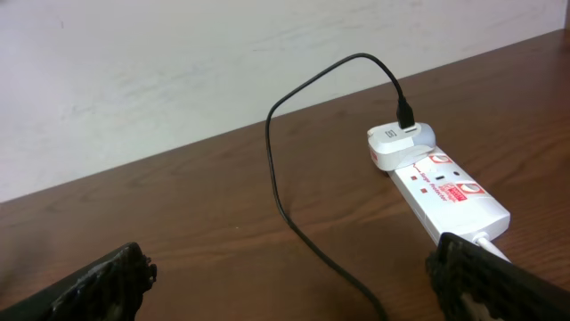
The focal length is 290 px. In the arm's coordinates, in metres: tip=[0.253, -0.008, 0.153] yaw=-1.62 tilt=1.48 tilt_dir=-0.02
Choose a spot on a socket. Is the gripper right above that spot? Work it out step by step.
Socket: at (445, 186)
Where the gripper would land: below the picture
Gap right in the picture: about 0.126 m
Gap up in the picture: about 0.168 m
Picture right, in the arm's axes = (cos(yaw), sin(yaw)) = (cos(-1.62), sin(-1.62)) = (-0.049, -0.999)
Picture up, in the arm's axes = (-sin(yaw), cos(yaw)) = (0.999, -0.049)
Move = gap right * picture right + gap up * picture up = 0.126 * (-0.049, -0.999) + 0.168 * (0.999, -0.049) = (0.162, -0.134) m
Goal = tip + move = (0.253, -0.008) + (0.162, -0.134) = (0.415, -0.142) m
Length of the move = sqrt(0.162^2 + (-0.134)^2) = 0.210 m
Lined up (within 0.02 m)? 0.210 >= 0.02, so no
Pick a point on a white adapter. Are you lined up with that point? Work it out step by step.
White adapter: at (398, 145)
Where the gripper would land: below the picture
Gap right in the picture: about 0.099 m
Gap up in the picture: about 0.218 m
Picture right, in the arm's axes = (cos(yaw), sin(yaw)) = (cos(-1.62), sin(-1.62)) = (-0.049, -0.999)
Picture up, in the arm's axes = (-sin(yaw), cos(yaw)) = (0.999, -0.049)
Move = gap right * picture right + gap up * picture up = 0.099 * (-0.049, -0.999) + 0.218 * (0.999, -0.049) = (0.213, -0.110) m
Goal = tip + move = (0.253, -0.008) + (0.213, -0.110) = (0.466, -0.118) m
Length of the move = sqrt(0.213^2 + (-0.110)^2) = 0.240 m
Lined up (within 0.02 m)? 0.240 >= 0.02, so no
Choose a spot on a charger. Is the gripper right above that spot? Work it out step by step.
Charger: at (271, 152)
Where the gripper would land: below the picture
Gap right in the picture: about -0.068 m
Gap up in the picture: about 0.361 m
Picture right, in the arm's axes = (cos(yaw), sin(yaw)) = (cos(-1.62), sin(-1.62)) = (-0.049, -0.999)
Picture up, in the arm's axes = (-sin(yaw), cos(yaw)) = (0.999, -0.049)
Move = gap right * picture right + gap up * picture up = -0.068 * (-0.049, -0.999) + 0.361 * (0.999, -0.049) = (0.364, 0.050) m
Goal = tip + move = (0.253, -0.008) + (0.364, 0.050) = (0.617, 0.042) m
Length of the move = sqrt(0.364^2 + 0.050^2) = 0.367 m
Lined up (within 0.02 m)? 0.367 >= 0.02, so no
